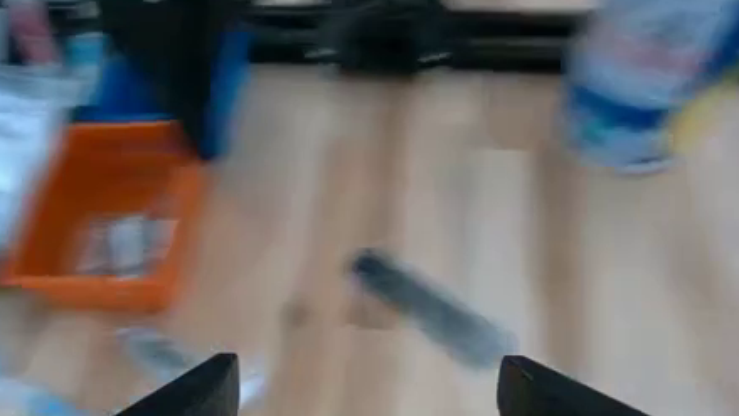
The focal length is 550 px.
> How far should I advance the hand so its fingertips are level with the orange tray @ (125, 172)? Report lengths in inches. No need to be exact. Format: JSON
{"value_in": 15}
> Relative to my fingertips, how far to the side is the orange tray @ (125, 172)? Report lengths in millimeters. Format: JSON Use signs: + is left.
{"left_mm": 175}
